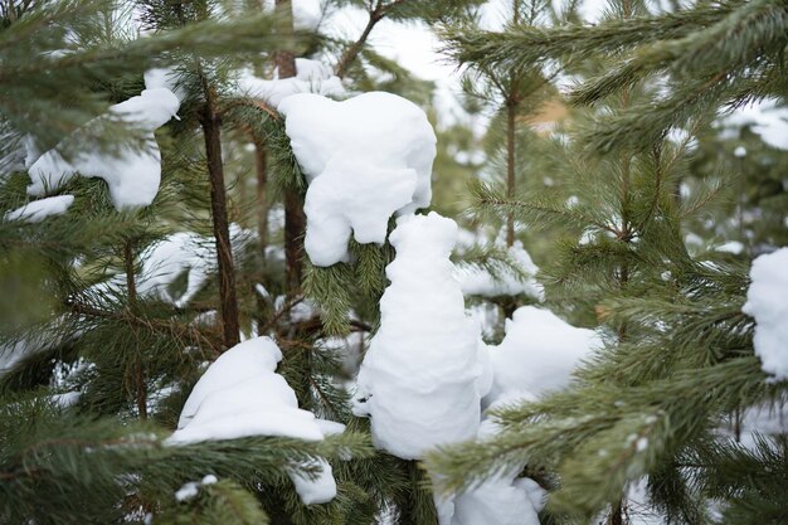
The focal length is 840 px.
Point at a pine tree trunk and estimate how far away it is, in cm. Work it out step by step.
Location: (222, 227)
Opposite edges: (209, 93), (232, 345)
Size in pixels = sqrt((232 - 209)^2 + (345 - 93)^2) = 253 px
Physical size ≈ 53.5 cm
Depth = focal length * physical size / size in pixels = 840 * 53.5 / 253 = 177.6 cm
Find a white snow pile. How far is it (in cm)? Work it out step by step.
Location: (422, 349)
Opposite edges: (419, 457), (427, 215)
Size in pixels = sqrt((427 - 419)^2 + (457 - 215)^2) = 242 px
Physical size ≈ 44.4 cm
Depth = focal length * physical size / size in pixels = 840 * 44.4 / 242 = 154.1 cm
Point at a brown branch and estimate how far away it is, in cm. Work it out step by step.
Location: (149, 324)
Opposite edges: (67, 304), (220, 345)
Size in pixels = sqrt((220 - 67)^2 + (345 - 304)^2) = 158 px
Physical size ≈ 32.2 cm
Depth = focal length * physical size / size in pixels = 840 * 32.2 / 158 = 171.2 cm
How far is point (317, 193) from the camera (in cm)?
158.7
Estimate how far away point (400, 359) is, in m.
1.515
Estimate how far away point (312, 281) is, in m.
1.620
